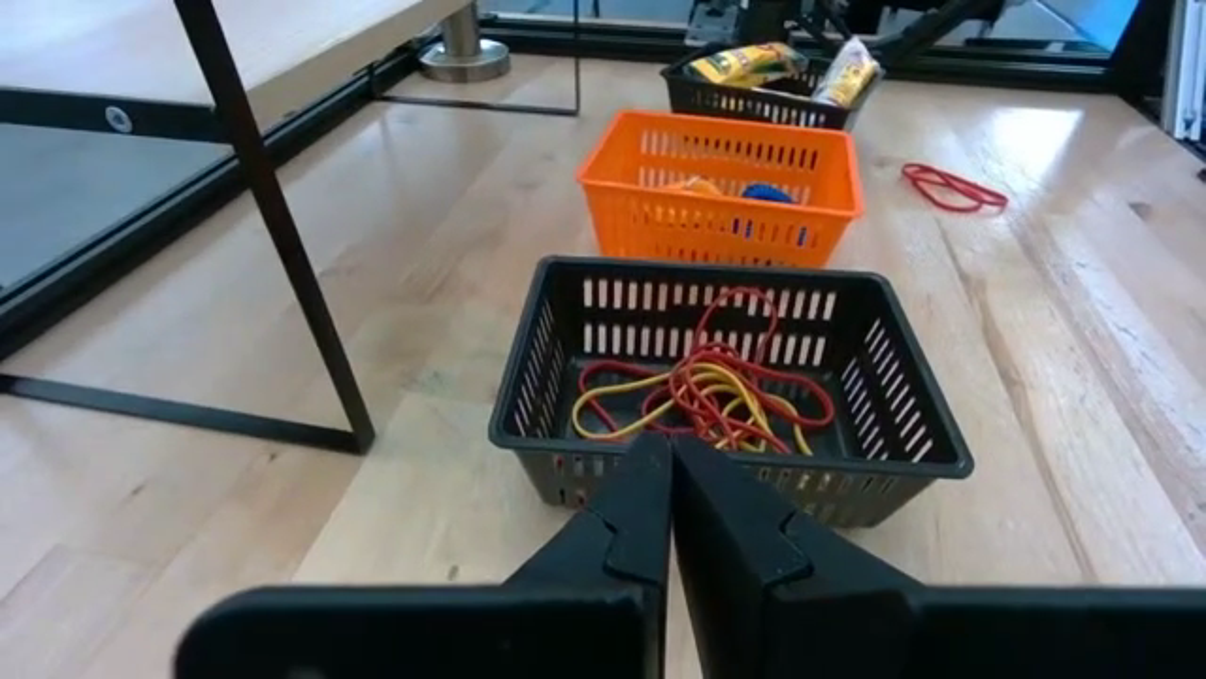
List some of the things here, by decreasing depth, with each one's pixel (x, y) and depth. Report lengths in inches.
1. black plastic basket: [686, 93], 19.5 in
2. yellow snack bag: [852, 70], 19.0 in
3. red cable: [920, 176], 18.9 in
4. orange plastic basket: [656, 185], 17.4 in
5. black metal frame: [31, 306], 12.8 in
6. yellow cable: [709, 378], 11.2 in
7. red cable: [707, 419], 10.7 in
8. black plastic basket: [892, 434], 9.5 in

